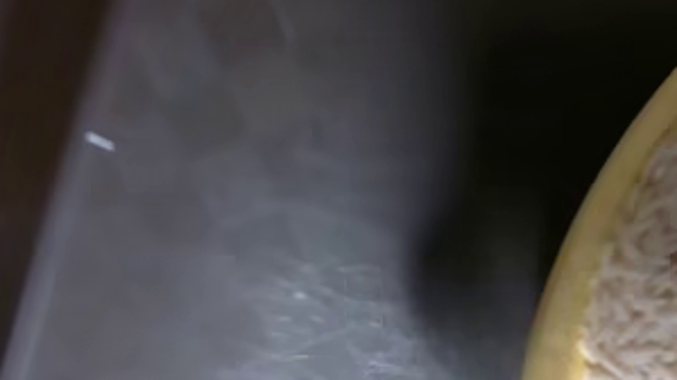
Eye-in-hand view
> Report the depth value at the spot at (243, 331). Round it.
0.15 m
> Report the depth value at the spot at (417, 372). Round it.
0.14 m
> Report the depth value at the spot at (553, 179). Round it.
0.13 m
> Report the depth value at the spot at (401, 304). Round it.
0.14 m
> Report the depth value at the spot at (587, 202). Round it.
0.12 m
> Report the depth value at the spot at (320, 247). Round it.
0.14 m
